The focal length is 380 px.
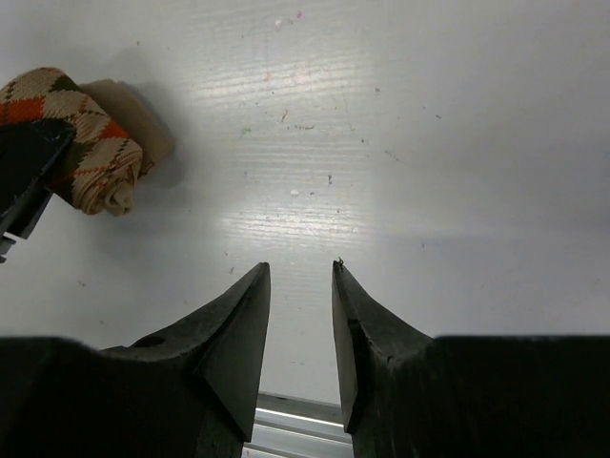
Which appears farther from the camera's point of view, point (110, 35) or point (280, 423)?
point (280, 423)

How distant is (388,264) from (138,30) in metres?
0.24

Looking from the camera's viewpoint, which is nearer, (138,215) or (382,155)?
(382,155)

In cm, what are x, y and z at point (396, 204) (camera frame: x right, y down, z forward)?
(5.4, -1.4, 24.1)

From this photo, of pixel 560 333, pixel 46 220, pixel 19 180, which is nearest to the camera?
pixel 19 180

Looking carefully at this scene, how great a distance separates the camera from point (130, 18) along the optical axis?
0.861 feet

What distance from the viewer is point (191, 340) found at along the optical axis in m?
0.08

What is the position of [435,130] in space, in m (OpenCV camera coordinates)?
(0.073, -0.058, 0.222)

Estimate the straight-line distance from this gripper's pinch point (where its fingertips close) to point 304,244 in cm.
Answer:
11.9

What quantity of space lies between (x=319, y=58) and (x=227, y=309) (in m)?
0.18

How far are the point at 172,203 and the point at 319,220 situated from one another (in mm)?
120

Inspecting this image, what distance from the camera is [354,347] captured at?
7.9 cm

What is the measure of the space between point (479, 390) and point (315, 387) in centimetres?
29.1

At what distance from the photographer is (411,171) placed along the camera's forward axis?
233mm

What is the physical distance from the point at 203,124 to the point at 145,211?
0.300ft

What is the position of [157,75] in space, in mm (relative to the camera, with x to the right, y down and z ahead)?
(-112, -109, 268)

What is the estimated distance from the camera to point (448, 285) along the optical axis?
0.24m

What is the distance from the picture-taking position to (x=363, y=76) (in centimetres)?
22.6

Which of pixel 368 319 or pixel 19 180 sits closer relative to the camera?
pixel 368 319

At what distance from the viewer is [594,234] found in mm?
211

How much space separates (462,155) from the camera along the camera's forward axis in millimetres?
221

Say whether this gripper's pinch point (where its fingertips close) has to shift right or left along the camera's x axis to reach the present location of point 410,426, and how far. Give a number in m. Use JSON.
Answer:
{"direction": "right", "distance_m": 0.017}

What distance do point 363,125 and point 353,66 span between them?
0.117ft

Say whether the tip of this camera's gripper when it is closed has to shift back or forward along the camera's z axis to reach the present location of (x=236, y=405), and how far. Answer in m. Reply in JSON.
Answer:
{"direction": "back", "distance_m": 0.054}

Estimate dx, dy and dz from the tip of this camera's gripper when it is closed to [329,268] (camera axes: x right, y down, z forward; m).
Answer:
(0.017, 0.011, 0.118)

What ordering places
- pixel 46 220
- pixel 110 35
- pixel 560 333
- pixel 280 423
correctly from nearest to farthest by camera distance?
pixel 560 333 < pixel 110 35 < pixel 280 423 < pixel 46 220

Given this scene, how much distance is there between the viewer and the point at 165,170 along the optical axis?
0.943ft
